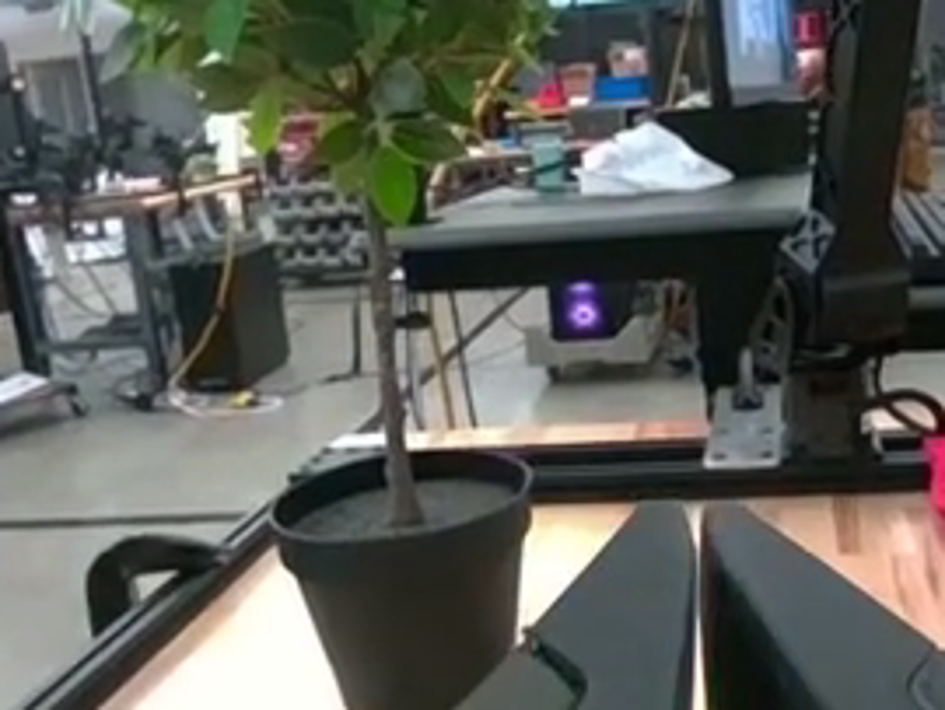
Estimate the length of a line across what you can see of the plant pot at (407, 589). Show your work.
Actual size ≈ 9.6 cm
Opposite edges: (302, 589), (516, 589)
Size in pixels = 516 - 302 = 214 px
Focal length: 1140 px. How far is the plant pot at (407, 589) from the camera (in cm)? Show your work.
Distance = focal length * actual size / size in pixels = 1140 * 9.6 / 214 = 51.1 cm
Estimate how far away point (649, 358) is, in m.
3.634
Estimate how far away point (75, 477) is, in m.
3.424
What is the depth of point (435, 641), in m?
0.502
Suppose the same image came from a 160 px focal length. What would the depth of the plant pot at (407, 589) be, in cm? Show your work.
Distance = focal length * actual size / size in pixels = 160 * 9.6 / 214 = 7.2 cm
